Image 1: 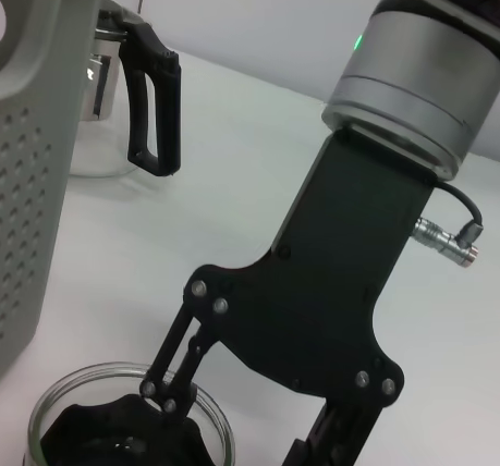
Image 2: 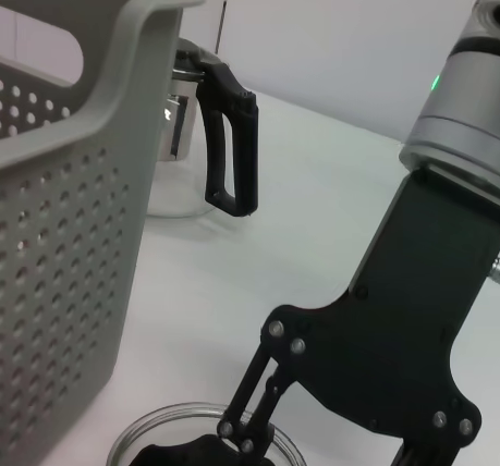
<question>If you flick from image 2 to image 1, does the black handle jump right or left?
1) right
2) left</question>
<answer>2</answer>
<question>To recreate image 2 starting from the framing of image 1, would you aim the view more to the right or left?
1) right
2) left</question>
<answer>2</answer>
